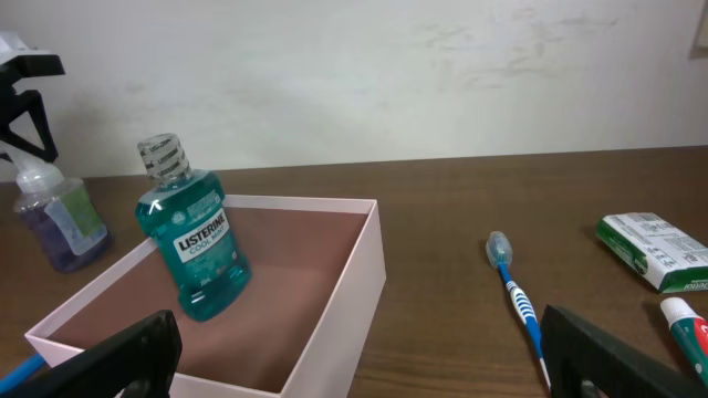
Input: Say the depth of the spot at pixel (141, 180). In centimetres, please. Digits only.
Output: 72.2
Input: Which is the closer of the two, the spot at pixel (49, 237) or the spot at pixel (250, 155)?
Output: spot at pixel (49, 237)
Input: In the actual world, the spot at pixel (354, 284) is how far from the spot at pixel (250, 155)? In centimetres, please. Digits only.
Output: 48.2
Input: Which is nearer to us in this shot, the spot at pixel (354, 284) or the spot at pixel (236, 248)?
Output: spot at pixel (354, 284)
